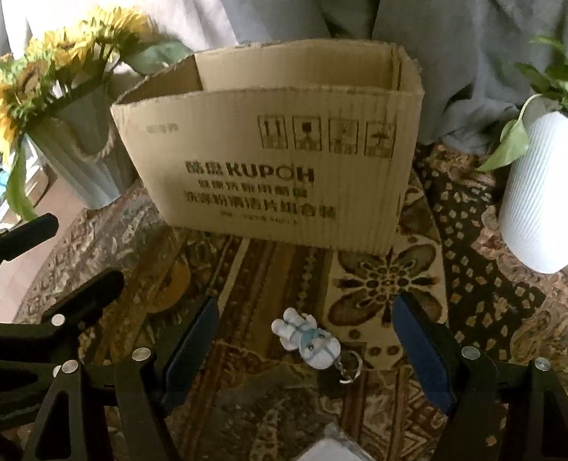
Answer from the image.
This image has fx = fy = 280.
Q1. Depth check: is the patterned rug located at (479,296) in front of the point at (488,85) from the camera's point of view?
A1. Yes.

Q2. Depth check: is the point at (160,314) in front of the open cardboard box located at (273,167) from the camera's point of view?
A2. No.

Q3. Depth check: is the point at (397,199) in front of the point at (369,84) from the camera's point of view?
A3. Yes.

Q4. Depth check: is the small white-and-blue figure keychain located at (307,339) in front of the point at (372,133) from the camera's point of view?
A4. No.

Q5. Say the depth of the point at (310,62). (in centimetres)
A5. Estimated at 24 centimeters.

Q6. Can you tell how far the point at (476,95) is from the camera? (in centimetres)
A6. Maybe 26 centimeters.

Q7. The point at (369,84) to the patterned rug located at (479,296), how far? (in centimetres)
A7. The distance is about 23 centimeters.

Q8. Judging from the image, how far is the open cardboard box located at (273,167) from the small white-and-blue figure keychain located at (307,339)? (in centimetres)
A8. Somewhere around 11 centimeters.

